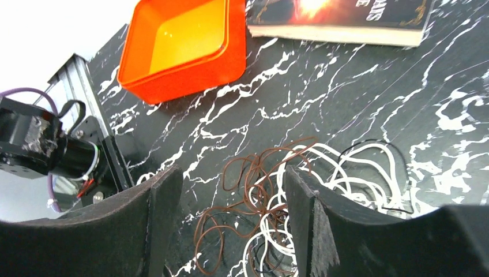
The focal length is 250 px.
The book is where the orange tray @ [184, 53] needs to go. Does it have to move closer to the camera or farther from the camera? Closer.
From the viewpoint of the camera, is the book to the right or left of the orange tray @ [184, 53]? Right.
